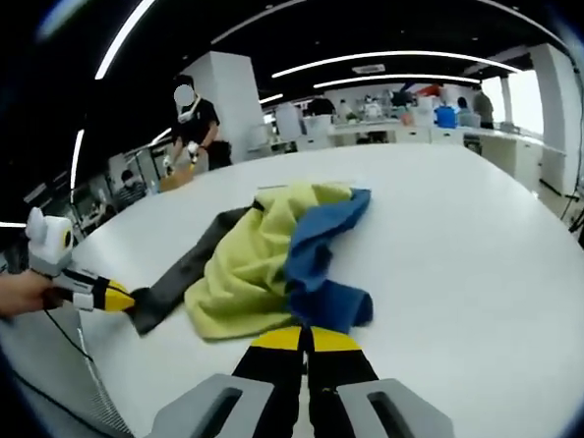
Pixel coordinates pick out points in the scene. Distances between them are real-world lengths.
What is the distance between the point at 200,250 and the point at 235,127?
288.4 cm

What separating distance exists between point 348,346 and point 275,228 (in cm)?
15.9

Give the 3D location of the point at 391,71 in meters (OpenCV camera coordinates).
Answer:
(2.881, -4.493, 4.537)

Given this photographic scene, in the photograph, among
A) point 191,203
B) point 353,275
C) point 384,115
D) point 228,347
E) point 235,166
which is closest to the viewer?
point 228,347

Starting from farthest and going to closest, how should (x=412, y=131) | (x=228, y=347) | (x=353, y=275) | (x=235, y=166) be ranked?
1. (x=412, y=131)
2. (x=235, y=166)
3. (x=353, y=275)
4. (x=228, y=347)

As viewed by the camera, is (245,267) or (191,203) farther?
(191,203)

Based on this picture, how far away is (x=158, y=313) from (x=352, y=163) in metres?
0.66

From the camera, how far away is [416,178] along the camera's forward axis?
418mm

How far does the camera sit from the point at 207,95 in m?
2.48

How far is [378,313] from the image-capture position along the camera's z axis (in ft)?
0.50

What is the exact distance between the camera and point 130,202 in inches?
83.81

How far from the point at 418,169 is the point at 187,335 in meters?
0.60

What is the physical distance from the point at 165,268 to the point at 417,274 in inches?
14.63

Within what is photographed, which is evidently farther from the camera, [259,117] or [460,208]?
[259,117]

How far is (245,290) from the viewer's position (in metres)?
0.17

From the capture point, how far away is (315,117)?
229.7cm

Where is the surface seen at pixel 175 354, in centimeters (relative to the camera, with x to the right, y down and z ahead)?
(-11.8, 13.1, 15.0)

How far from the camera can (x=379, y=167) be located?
21.58 inches

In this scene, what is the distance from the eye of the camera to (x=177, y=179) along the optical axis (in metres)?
1.21

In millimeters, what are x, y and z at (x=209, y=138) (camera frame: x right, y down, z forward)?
(-657, -644, 1489)

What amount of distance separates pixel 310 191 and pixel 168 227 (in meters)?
0.45

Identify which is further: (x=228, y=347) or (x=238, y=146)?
(x=238, y=146)

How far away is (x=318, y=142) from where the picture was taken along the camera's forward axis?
2.35 metres
